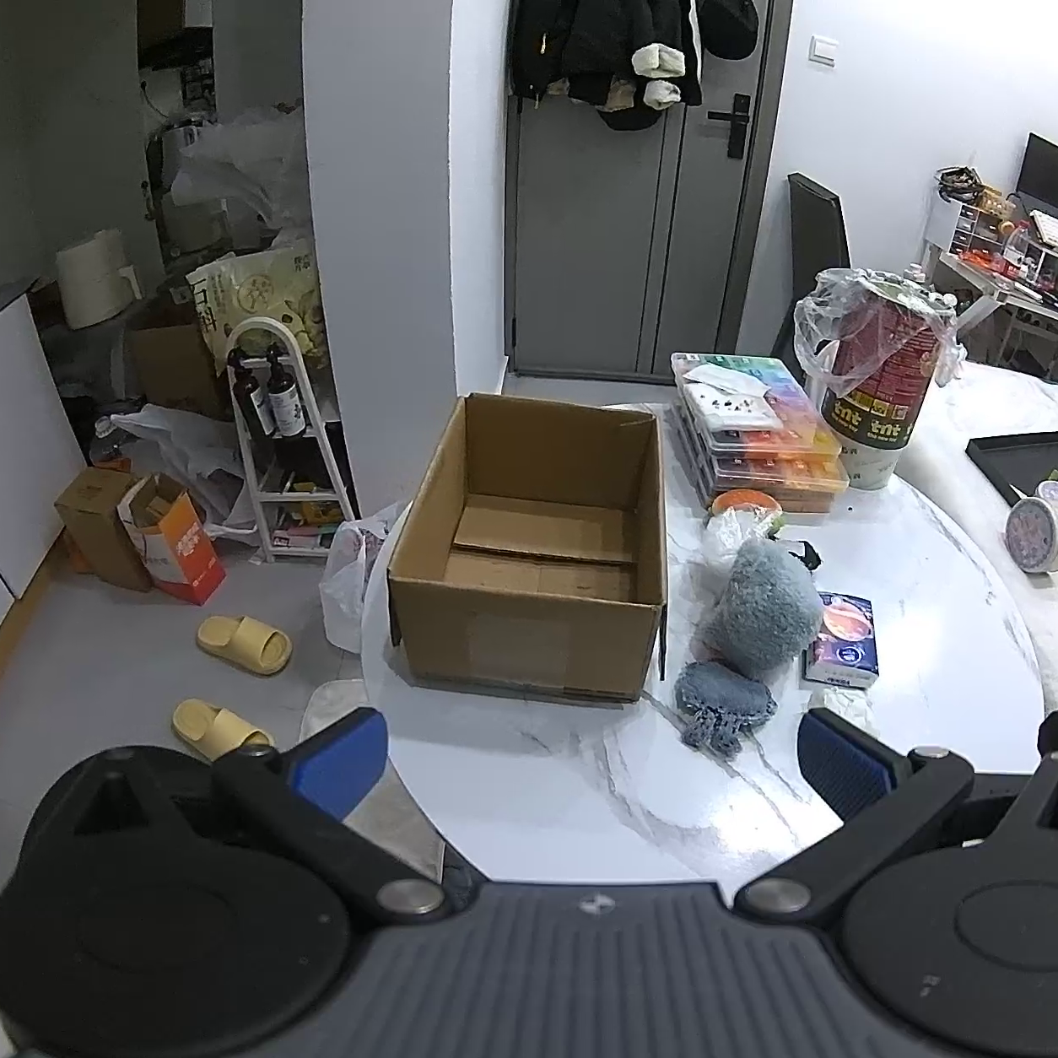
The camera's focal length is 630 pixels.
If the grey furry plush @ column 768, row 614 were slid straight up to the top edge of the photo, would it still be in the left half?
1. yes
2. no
2
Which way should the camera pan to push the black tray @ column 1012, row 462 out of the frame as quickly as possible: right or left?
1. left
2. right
1
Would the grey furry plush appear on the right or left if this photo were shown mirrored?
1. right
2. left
2
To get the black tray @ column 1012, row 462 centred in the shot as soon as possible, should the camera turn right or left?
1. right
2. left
1
